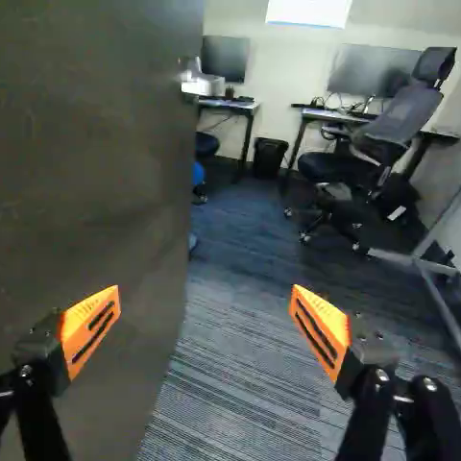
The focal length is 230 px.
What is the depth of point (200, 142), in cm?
188.3
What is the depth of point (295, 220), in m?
2.02
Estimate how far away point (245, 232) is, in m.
1.81
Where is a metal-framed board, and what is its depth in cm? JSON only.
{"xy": [449, 316], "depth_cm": 115.8}
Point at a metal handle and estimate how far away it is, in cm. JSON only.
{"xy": [197, 82], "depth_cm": 44.3}
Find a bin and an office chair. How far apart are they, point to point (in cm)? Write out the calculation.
Bin: at (270, 157), depth ≈ 260.2 cm
Office chair: at (378, 140), depth ≈ 124.4 cm
Gap in the image plane ≈ 44.0 cm
Depth gap = 260.2 − 124.4 = 135.8 cm
Distance = √(gap in the image plane² + depth gap²) = √(44.0² + 135.8²) = 142.8 cm
